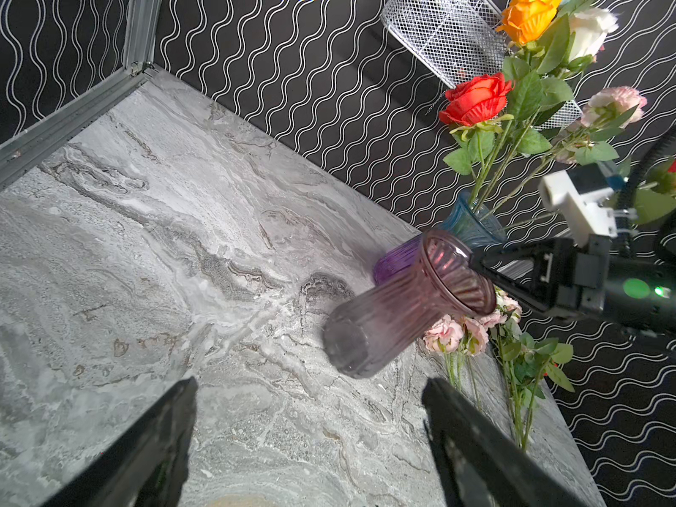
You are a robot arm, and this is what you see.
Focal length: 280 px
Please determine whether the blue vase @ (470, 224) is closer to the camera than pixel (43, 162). No
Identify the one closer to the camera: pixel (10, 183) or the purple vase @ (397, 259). Pixel (10, 183)
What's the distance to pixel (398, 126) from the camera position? 0.703 meters
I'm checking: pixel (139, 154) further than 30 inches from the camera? No
